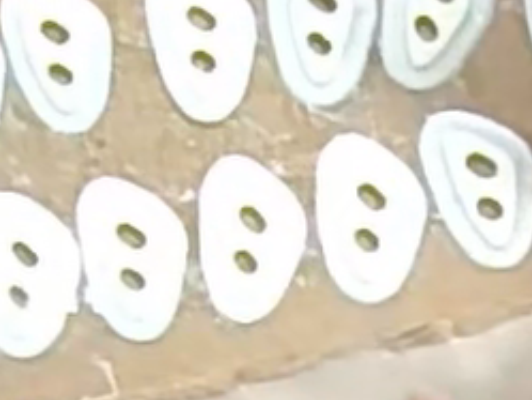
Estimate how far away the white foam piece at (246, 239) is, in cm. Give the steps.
Opposite edges: (248, 157), (248, 324)
Real size ≈ 2.7 cm
Apparent size = 324 − 157 = 167 px
Focal length ≈ 1510 px
Distance = focal length × real size ÷ apparent size = 1510 × 2.7 ÷ 167 = 24.4 cm
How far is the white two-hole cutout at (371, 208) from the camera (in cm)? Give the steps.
Opposite edges: (371, 138), (371, 304)
Real size ≈ 2.7 cm
Apparent size = 304 − 138 = 166 px
Distance = focal length × real size ÷ apparent size = 1510 × 2.7 ÷ 166 = 24.6 cm
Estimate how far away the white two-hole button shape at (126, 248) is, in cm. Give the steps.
Opposite edges: (126, 180), (142, 342)
Real size ≈ 2.7 cm
Apparent size = √((142 − 126)² + (342 − 180)²) = 163 px
Distance = focal length × real size ÷ apparent size = 1510 × 2.7 ÷ 163 = 25.0 cm
